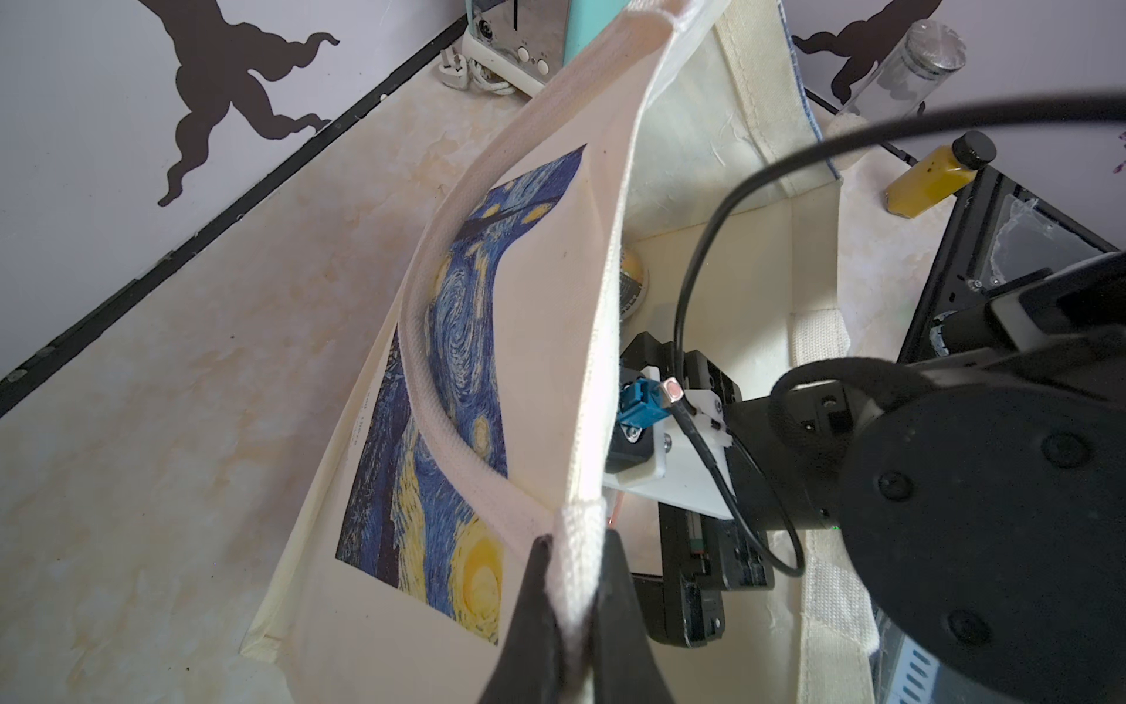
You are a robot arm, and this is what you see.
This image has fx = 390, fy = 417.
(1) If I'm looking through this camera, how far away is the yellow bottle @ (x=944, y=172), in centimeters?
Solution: 49.0
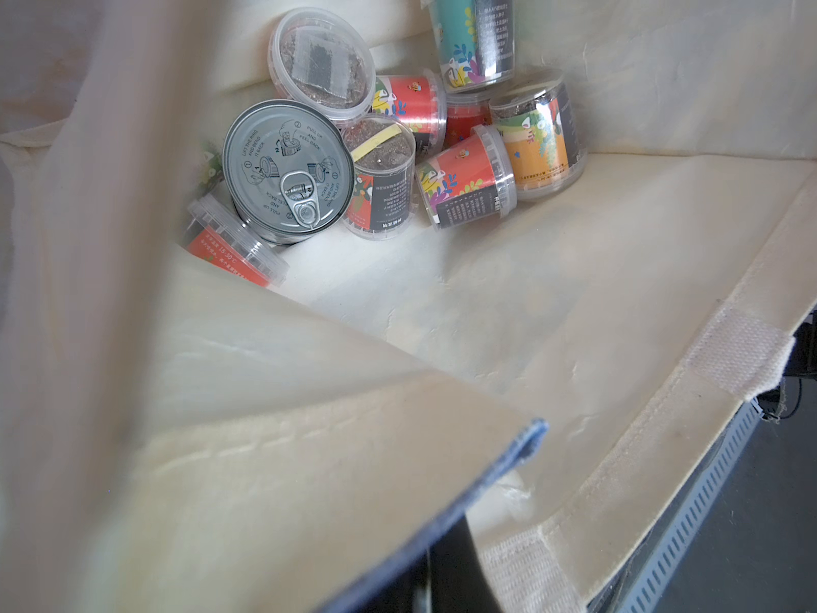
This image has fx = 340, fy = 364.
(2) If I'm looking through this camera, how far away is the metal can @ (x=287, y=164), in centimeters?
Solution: 20.0
